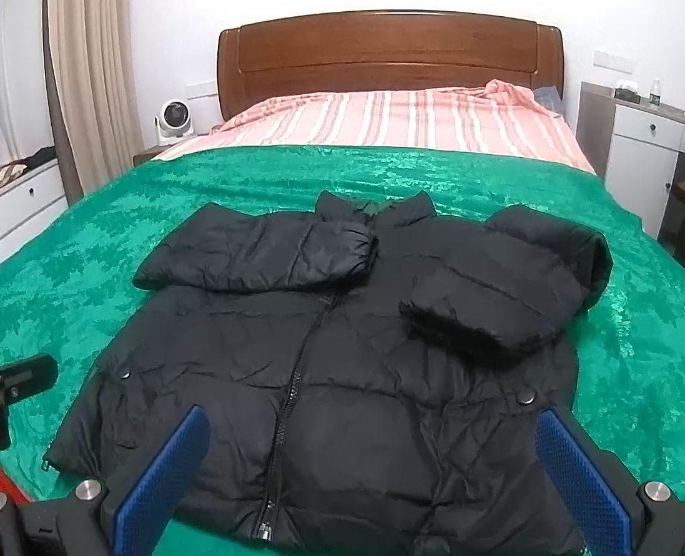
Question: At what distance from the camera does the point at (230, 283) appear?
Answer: About 48.1cm

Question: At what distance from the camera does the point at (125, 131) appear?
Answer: About 210.8cm

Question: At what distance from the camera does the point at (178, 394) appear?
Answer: About 31.1cm

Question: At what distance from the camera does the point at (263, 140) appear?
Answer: About 143.7cm

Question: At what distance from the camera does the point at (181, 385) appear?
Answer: About 32.0cm

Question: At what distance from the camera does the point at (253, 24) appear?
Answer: About 177.4cm

